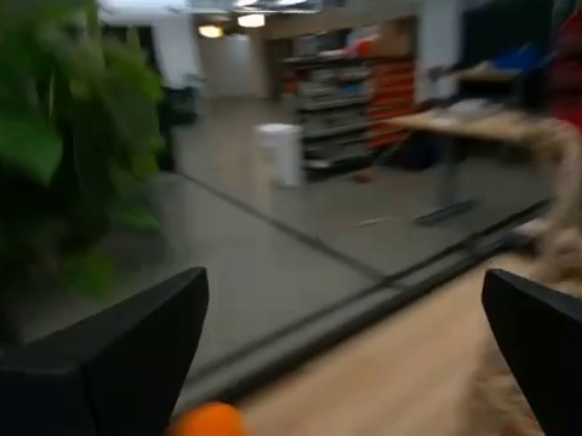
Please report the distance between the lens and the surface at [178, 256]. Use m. 2.867
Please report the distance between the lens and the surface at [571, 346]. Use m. 0.073
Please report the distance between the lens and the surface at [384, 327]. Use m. 0.588
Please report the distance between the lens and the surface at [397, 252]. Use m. 2.734
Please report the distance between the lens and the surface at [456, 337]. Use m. 0.550
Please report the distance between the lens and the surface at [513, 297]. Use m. 0.090
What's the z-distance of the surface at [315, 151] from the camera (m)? 4.343
